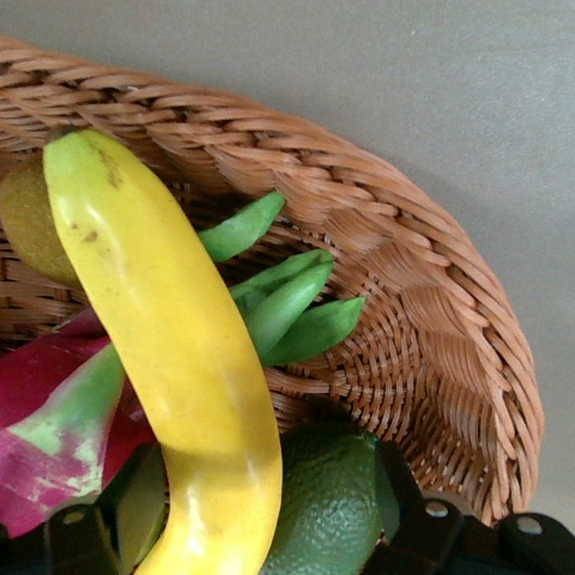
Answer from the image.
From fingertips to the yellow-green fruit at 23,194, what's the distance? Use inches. 4.9
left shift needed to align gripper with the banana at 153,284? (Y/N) Y
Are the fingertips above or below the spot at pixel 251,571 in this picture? above
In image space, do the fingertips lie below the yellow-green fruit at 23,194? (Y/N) Y
